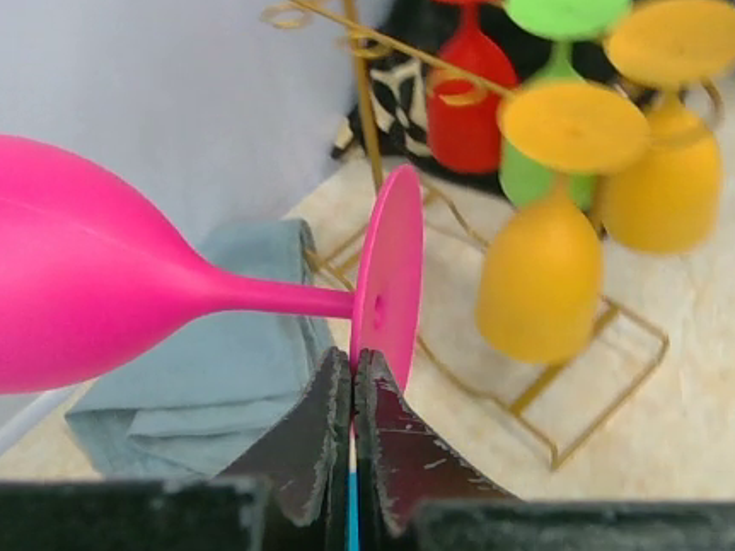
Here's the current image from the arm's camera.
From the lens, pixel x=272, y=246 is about 72 cm away.
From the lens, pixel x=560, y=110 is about 36 cm away.
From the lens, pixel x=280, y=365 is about 64 cm away.
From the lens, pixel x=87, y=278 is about 17 cm away.
